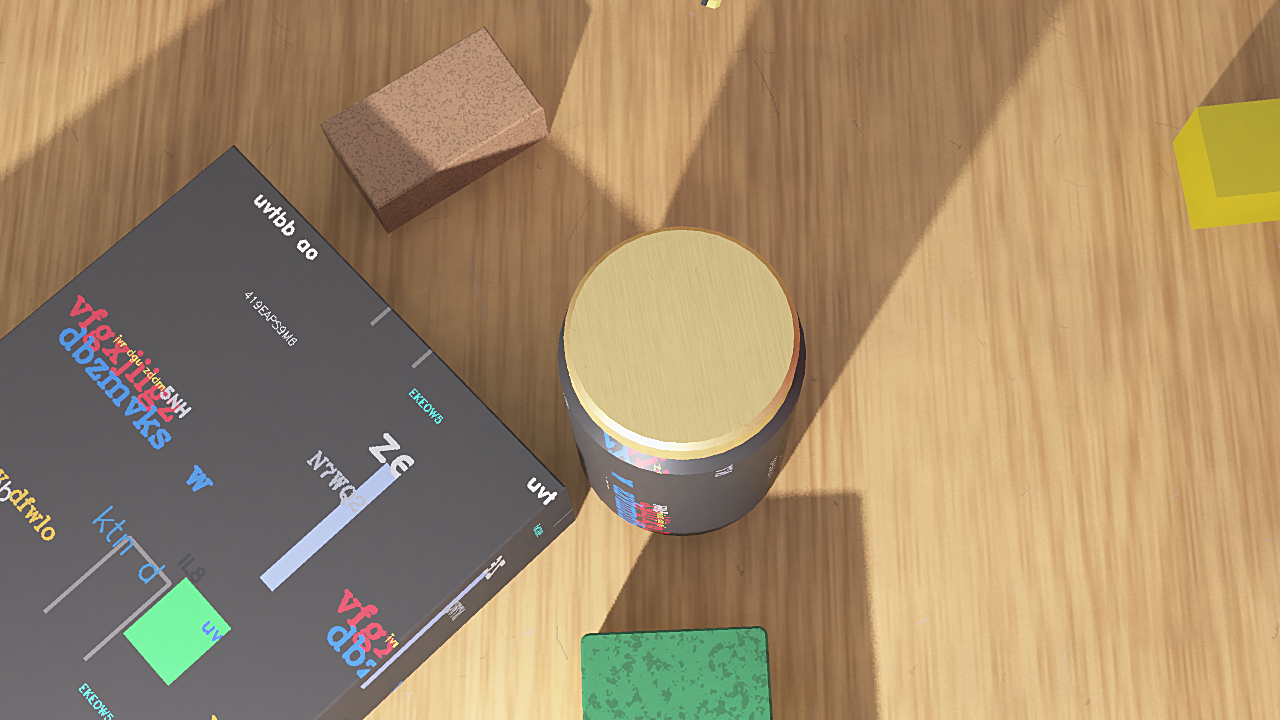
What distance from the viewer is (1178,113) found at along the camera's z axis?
669 millimetres

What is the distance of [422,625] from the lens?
1.849 feet

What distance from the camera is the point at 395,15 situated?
691 millimetres

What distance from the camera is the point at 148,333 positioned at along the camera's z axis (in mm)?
591

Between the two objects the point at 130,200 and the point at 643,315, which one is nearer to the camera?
the point at 643,315

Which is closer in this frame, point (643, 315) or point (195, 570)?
point (643, 315)

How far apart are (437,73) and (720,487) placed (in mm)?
215

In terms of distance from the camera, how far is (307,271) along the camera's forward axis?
23.49 inches

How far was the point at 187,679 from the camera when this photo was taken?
0.554 meters

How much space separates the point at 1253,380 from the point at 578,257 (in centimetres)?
26.6

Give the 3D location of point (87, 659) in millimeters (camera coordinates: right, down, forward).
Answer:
(-186, 101, 557)

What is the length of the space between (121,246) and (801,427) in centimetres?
26.2

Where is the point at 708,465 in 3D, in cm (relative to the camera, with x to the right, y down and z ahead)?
(2.2, 3.3, 52.0)

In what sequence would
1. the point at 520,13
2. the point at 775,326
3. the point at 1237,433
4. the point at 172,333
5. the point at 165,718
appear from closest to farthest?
1. the point at 775,326
2. the point at 165,718
3. the point at 172,333
4. the point at 1237,433
5. the point at 520,13

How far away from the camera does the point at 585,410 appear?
52.4 cm

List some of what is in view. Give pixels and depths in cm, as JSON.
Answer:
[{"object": "jar", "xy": [681, 378], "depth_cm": 51.0}]

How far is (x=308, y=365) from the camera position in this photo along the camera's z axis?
58.6 centimetres

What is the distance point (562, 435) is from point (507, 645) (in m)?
0.083
